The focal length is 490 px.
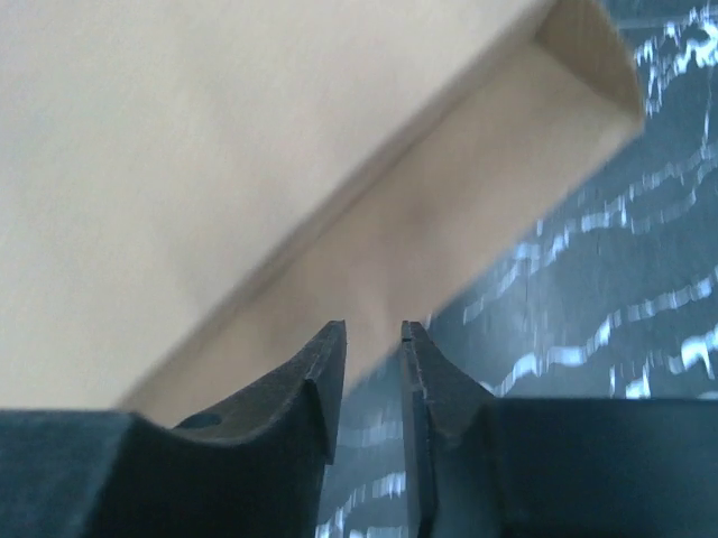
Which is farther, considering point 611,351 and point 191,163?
point 611,351

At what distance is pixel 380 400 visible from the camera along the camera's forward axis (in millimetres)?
219

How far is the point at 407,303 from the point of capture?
0.690 ft

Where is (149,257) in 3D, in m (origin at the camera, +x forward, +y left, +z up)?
(0.157, 0.065, 0.004)

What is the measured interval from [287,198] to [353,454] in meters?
0.133

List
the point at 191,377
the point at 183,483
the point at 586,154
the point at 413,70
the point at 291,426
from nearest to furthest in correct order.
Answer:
the point at 183,483
the point at 291,426
the point at 413,70
the point at 586,154
the point at 191,377

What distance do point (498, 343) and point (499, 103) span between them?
10.0 centimetres

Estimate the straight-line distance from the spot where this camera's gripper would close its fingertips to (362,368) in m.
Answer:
0.072

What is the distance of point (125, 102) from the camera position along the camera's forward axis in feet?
0.494

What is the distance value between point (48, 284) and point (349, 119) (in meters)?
0.111

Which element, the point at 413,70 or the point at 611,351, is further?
the point at 611,351

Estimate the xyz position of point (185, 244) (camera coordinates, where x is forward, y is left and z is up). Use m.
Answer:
(0.155, 0.053, 0.007)

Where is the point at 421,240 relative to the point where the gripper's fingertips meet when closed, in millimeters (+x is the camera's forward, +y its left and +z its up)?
(57, -23, 31)

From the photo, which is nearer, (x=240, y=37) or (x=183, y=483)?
(x=183, y=483)

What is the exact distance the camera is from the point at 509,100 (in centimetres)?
19.0

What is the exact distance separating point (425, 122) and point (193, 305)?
0.316 ft

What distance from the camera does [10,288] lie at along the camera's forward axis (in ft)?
0.545

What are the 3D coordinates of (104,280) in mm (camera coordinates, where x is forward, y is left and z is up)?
(161, 81, -4)

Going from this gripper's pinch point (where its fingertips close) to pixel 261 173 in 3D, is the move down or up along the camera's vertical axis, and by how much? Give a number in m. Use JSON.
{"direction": "up", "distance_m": 0.048}

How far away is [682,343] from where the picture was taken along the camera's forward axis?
19.5 centimetres

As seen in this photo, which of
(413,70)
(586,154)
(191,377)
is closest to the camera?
(413,70)

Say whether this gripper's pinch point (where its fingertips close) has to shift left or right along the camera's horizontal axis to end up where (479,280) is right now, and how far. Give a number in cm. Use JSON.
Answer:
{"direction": "right", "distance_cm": 4.8}

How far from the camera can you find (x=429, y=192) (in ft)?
0.663

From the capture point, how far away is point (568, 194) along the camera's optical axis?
7.64 inches

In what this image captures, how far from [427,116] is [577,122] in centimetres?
7.6

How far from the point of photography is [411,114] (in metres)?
0.139

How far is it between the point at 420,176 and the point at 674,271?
113 mm
